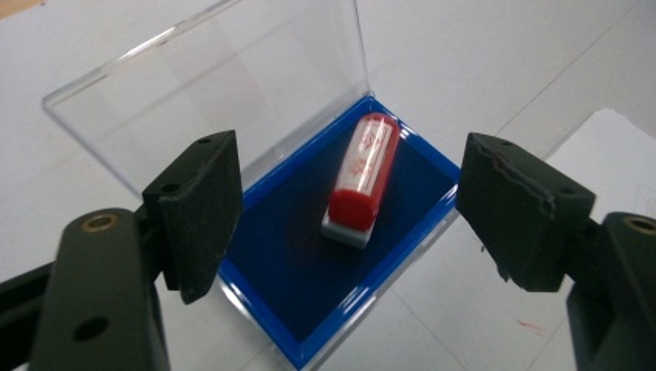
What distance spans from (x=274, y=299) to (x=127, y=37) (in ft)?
0.710

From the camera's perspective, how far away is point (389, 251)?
16.9 cm

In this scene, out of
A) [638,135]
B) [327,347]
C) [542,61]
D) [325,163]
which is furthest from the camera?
[542,61]

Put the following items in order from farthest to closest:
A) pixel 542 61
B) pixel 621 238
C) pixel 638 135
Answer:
1. pixel 542 61
2. pixel 638 135
3. pixel 621 238

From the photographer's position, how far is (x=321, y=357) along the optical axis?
0.161 metres

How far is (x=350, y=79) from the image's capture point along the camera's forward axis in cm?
22.9

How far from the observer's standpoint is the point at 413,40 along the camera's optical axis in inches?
9.80

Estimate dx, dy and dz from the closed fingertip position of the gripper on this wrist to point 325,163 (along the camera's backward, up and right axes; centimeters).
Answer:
(-8.1, 0.8, -0.6)

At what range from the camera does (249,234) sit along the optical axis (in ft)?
0.556

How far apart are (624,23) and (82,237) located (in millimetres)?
373

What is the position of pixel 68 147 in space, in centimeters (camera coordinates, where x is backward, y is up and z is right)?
(-20.2, 2.3, -15.7)

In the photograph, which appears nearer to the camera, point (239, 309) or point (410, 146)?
point (239, 309)

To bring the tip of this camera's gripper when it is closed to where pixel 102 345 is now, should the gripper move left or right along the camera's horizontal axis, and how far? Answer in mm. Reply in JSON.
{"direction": "left", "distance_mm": 36}

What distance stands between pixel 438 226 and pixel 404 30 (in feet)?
0.508

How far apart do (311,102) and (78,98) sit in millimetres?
129

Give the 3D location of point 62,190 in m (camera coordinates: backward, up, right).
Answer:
(-0.190, -0.003, -0.152)

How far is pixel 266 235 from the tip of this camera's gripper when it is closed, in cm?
7.8

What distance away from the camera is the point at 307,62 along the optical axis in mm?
221

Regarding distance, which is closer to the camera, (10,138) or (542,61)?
(10,138)

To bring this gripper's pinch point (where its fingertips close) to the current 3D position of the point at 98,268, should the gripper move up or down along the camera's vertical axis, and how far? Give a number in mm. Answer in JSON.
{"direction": "down", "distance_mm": 20}

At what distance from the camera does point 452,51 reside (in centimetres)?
24.6

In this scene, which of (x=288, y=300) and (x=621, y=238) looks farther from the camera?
(x=288, y=300)

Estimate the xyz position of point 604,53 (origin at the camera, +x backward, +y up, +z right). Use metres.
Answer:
(-0.251, 0.100, 0.208)

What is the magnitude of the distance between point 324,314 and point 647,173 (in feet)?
0.713

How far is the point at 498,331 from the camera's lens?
169mm

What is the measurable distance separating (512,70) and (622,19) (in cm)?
11.7

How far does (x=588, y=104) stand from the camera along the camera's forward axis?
0.230 metres
